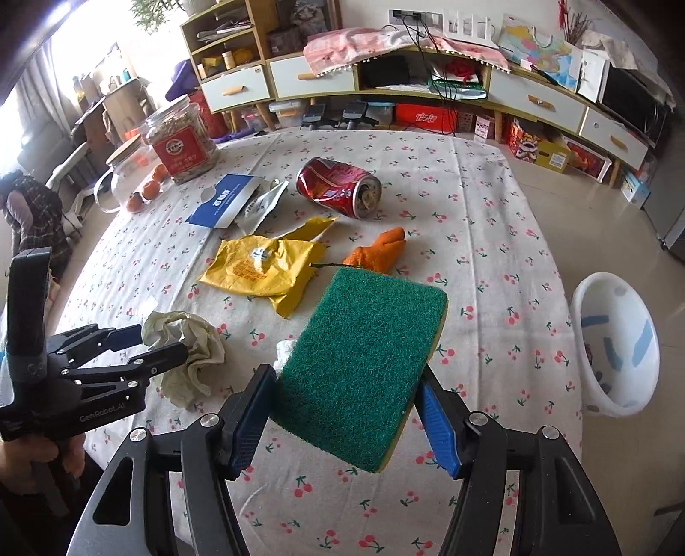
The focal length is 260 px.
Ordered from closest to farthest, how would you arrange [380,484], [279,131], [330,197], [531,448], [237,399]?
[531,448] → [237,399] → [380,484] → [330,197] → [279,131]

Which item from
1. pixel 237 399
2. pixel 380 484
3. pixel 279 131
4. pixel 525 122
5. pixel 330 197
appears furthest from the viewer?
pixel 279 131

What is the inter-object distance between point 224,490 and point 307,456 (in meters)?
0.133

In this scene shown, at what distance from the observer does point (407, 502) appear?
0.140 m

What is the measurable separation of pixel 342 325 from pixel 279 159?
351 millimetres

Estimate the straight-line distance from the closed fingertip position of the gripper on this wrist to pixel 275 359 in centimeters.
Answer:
9.8

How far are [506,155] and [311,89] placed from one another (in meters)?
0.891

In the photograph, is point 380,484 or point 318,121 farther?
point 318,121

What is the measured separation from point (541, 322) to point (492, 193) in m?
0.179

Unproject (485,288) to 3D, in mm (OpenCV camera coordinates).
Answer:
(128, -11, 215)

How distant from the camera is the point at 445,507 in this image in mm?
133

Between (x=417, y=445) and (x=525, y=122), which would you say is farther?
(x=525, y=122)

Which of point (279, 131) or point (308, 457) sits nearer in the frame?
point (308, 457)

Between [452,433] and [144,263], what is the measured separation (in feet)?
1.287

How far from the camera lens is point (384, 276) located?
0.416ft

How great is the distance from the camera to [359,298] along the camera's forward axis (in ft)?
0.402

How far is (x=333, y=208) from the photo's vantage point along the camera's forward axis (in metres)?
0.262

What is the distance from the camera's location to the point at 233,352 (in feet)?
0.706

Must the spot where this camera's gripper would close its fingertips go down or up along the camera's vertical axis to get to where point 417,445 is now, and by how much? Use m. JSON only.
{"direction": "down", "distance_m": 0.065}

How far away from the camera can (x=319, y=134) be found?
0.385 metres

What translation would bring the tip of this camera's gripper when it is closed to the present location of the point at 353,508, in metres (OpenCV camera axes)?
(0.006, 0.108, 0.013)

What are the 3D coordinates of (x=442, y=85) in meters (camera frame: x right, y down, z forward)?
(0.385, -0.844, 0.721)

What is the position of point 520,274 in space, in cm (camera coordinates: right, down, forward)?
(17.6, -2.7, 22.1)

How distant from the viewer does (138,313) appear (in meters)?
0.245

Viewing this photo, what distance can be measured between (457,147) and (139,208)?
0.565 meters

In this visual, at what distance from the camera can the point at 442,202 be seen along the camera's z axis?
27.4 cm

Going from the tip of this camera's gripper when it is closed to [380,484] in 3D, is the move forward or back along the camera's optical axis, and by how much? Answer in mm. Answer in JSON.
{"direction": "forward", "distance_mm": 20}
